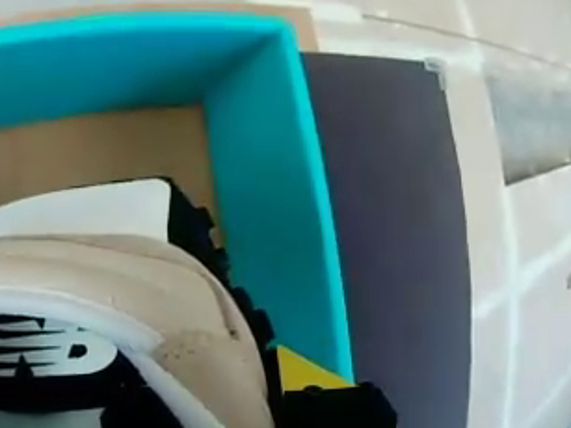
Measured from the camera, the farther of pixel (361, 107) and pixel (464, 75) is pixel (464, 75).
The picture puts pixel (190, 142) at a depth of 0.29 meters.
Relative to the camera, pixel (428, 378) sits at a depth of 0.43 meters.
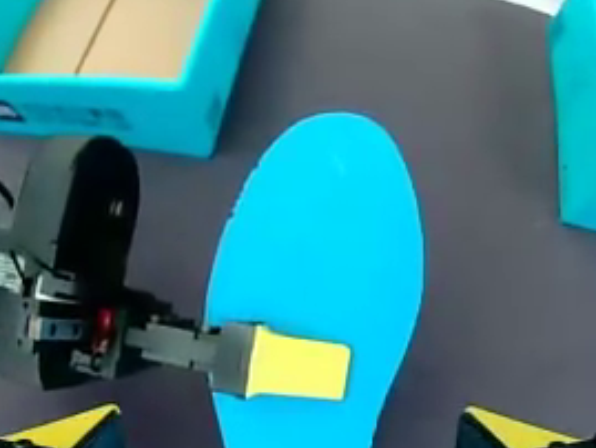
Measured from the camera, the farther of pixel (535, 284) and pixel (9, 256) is pixel (535, 284).
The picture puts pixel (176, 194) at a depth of 0.50 meters.
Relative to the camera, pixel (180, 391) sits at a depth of 0.44 meters.
